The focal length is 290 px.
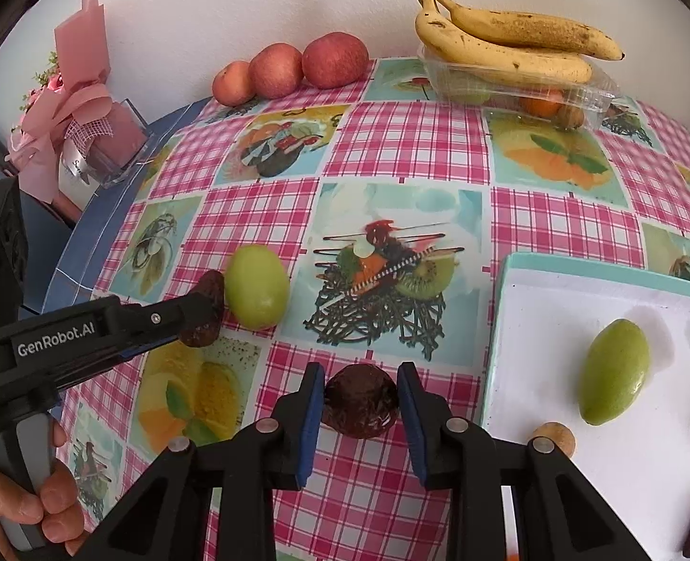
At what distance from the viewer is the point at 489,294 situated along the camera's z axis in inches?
5.77

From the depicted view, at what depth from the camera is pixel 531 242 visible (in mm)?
150

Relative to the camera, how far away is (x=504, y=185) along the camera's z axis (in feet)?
0.547

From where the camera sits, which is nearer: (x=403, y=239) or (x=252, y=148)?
(x=403, y=239)

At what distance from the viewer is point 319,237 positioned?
0.192m

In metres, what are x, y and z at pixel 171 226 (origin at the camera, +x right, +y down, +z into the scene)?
(-0.173, -0.056, 0.251)

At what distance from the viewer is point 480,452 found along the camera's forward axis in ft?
0.195

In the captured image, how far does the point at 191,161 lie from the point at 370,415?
1.044 feet

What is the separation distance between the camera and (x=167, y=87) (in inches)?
15.43

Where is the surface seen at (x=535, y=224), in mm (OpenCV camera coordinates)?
(118, -37, 152)

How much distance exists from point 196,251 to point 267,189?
0.260 feet

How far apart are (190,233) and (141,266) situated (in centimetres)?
7.3

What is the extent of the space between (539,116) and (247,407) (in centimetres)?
32.6

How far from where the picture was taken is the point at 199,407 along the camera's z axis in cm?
16.3

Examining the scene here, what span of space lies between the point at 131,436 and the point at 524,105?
0.441 meters

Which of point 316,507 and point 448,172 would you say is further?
point 448,172

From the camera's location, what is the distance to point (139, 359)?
195 millimetres

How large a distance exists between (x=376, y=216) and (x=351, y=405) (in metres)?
0.120

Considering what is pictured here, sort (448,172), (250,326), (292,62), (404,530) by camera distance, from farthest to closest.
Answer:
1. (292,62)
2. (448,172)
3. (250,326)
4. (404,530)

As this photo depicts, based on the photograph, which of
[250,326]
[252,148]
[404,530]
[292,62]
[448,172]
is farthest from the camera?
[292,62]

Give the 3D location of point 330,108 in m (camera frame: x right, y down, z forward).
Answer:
(-0.016, -0.173, 0.259)

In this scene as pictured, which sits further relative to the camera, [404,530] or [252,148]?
[252,148]

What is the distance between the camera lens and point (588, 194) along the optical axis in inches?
5.72
